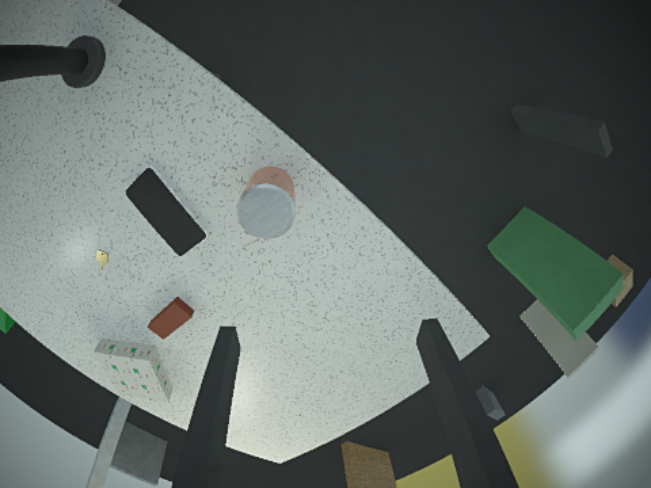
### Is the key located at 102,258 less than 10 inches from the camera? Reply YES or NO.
NO

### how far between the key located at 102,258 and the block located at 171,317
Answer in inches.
7.3

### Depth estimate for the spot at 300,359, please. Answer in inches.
25.2

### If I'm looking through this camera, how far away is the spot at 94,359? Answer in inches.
23.5

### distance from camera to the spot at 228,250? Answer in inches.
19.6

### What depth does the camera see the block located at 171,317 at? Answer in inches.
20.6

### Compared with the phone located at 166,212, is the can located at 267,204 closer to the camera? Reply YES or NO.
YES

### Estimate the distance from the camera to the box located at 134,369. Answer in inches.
21.7

